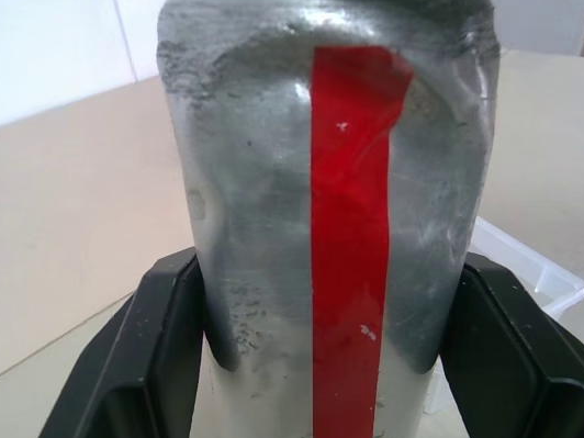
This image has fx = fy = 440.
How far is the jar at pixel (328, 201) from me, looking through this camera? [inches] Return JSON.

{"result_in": 2.4}

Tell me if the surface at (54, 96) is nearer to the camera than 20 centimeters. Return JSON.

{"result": false}

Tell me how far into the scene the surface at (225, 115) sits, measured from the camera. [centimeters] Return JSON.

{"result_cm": 6.1}

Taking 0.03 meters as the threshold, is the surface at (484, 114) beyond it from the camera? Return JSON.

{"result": true}

